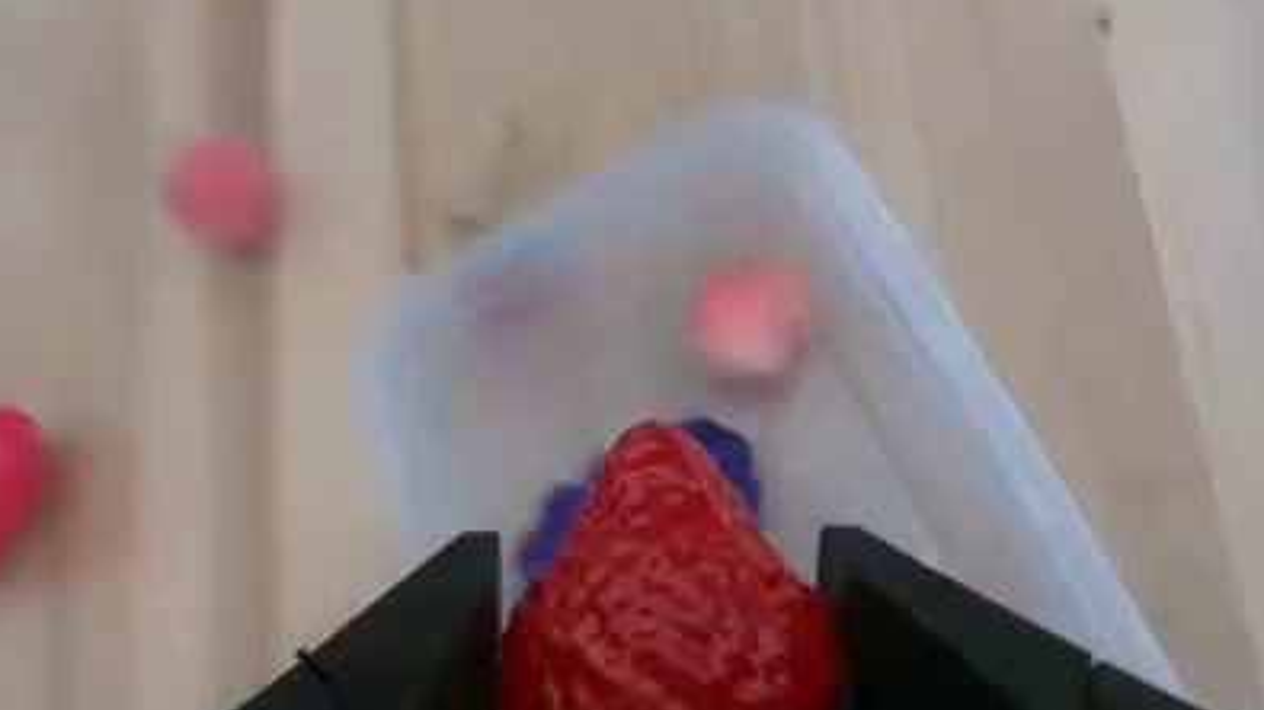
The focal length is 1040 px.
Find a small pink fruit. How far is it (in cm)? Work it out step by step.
Location: (750, 308)
Edges: (689, 323), (808, 323)
Size in the image = 808 - 689 = 119 px
Actual size ≈ 2.8 cm
Distance from the camera = focal length · actual size / size in the image = 1040 · 2.8 / 119 = 24.5 cm
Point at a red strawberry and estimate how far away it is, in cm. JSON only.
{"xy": [670, 641], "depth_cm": 8.9}
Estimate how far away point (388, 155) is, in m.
0.309
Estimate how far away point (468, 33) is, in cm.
31.1
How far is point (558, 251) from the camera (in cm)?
23.8
